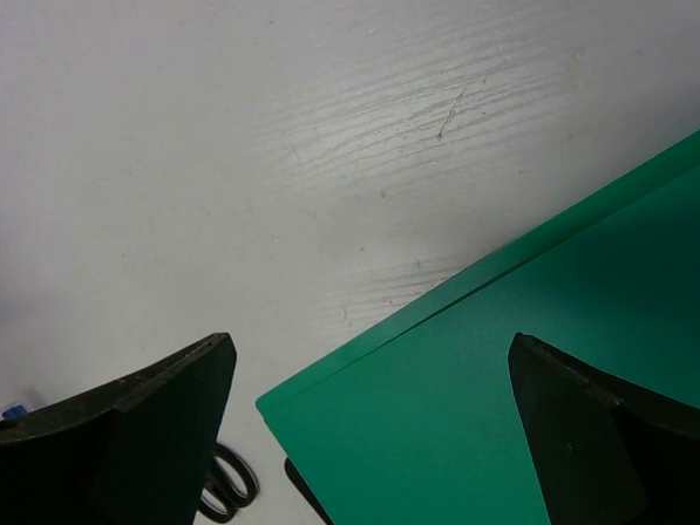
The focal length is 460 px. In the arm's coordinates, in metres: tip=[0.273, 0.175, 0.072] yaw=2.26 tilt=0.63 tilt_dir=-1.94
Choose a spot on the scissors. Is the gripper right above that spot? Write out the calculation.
Scissors: pixel (230, 497)
Where the gripper would land: (424, 278)
Offset right in the picture ~ -0.123 m
Offset up in the picture ~ -0.159 m
Picture right, in the arm's axes = (cos(yaw), sin(yaw)) = (cos(2.26), sin(2.26)) = (-0.636, 0.772)
Picture up, in the arm's axes = (-sin(yaw), cos(yaw)) = (-0.772, -0.636)
Move = offset right * picture right + offset up * picture up = -0.123 * (-0.636, 0.772) + (-0.159) * (-0.772, -0.636) = (0.201, 0.006) m
Target = tip + move = (0.273, 0.175) + (0.201, 0.006) = (0.474, 0.181) m
Length of the move = sqrt(0.201**2 + 0.006**2) = 0.201 m
Lined up (within 0.02 m)? 0.201 >= 0.02, so no
